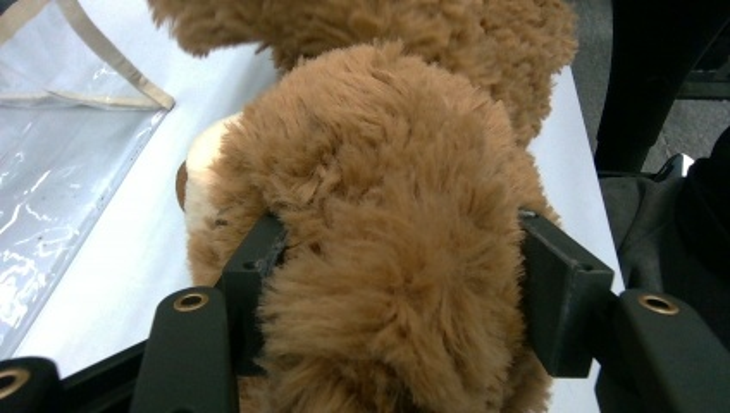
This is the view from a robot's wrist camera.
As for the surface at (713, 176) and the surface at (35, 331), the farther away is the surface at (713, 176).
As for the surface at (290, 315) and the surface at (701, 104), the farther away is the surface at (701, 104).
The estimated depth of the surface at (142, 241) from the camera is 21.8 centimetres.
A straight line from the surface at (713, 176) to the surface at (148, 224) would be 39.4 centimetres long.
